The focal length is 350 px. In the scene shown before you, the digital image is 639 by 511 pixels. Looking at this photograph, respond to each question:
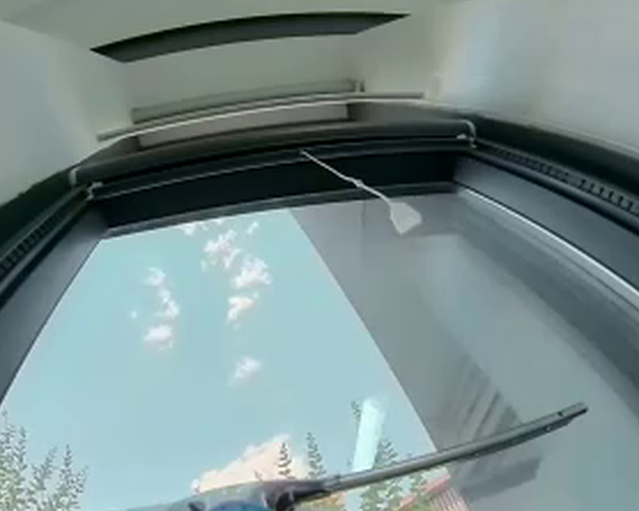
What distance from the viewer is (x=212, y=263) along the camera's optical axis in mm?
459

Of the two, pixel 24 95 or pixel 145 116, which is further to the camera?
pixel 145 116

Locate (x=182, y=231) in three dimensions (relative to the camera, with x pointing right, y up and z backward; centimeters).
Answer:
(-21.5, 4.5, -53.3)

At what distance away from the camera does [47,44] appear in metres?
0.464

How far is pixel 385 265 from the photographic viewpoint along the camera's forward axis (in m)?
0.477

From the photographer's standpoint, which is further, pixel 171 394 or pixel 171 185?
pixel 171 185

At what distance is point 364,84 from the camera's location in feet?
3.869

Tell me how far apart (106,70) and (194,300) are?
811 millimetres

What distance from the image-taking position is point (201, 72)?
43.14 inches

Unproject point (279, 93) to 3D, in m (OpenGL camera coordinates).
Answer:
(-0.120, 0.555, -1.179)

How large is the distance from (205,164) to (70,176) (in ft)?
0.752

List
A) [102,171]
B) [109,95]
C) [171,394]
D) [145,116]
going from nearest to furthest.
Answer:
1. [171,394]
2. [102,171]
3. [109,95]
4. [145,116]

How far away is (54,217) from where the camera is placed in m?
0.366

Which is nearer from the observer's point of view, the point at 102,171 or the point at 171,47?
the point at 102,171

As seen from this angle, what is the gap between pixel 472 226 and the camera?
58.7cm

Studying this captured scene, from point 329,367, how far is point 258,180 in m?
0.347

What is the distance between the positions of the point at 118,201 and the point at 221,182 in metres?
0.171

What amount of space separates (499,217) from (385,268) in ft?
0.811

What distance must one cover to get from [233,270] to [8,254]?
0.267m

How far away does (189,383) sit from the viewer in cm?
28.8

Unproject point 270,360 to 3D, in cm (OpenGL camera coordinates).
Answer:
(-4.6, -10.0, -32.0)

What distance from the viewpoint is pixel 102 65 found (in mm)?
770

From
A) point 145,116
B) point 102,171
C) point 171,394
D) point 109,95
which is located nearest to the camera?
point 171,394
